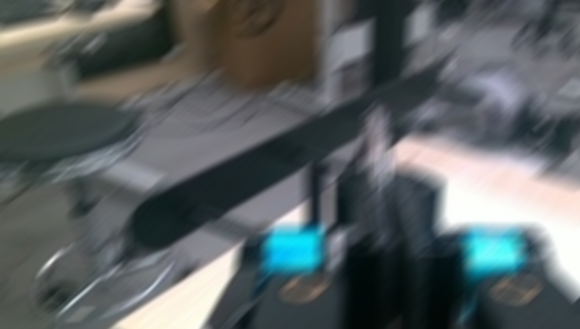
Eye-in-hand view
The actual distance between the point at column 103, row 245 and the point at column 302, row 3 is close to 1.78 m.
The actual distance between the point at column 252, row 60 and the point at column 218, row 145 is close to 0.65 m.
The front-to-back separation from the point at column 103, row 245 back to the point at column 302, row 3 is 1.38 m.
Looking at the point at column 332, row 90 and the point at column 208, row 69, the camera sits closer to the point at column 332, row 90.
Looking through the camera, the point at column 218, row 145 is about 2.15 m away.
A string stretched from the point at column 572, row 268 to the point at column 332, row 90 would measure 1.93 m.
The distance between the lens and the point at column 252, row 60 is 2.61 m.
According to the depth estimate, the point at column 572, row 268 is 0.42 m from the camera.
